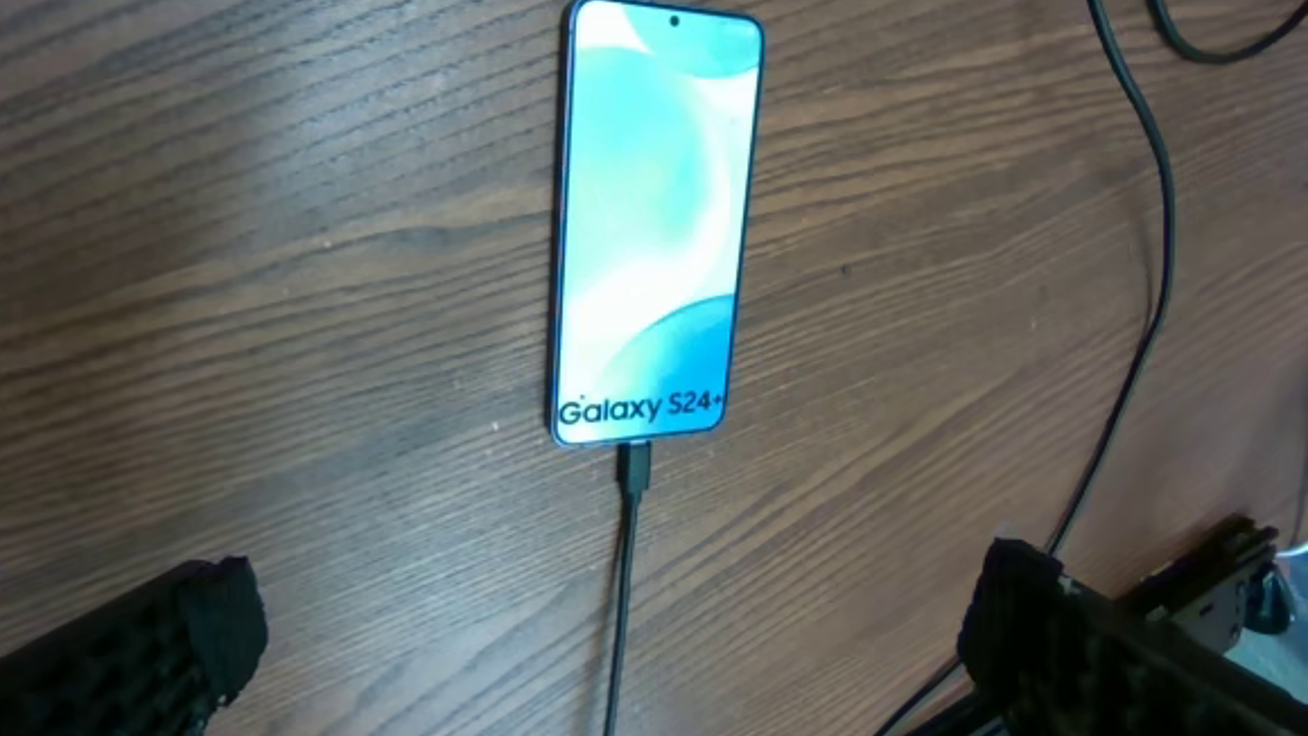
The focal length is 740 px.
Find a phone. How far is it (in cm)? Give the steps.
Location: (663, 59)
Edges: (644, 438), (666, 3)
Apparent size = sqrt((666 - 644)**2 + (438 - 3)**2) = 436 px
Physical size ~ 15.7 cm
Depth = focal length * physical size / apparent size = 740 * 15.7 / 436 = 26.6 cm
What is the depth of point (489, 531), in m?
0.281
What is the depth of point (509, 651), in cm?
30.0
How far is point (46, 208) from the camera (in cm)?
19.9
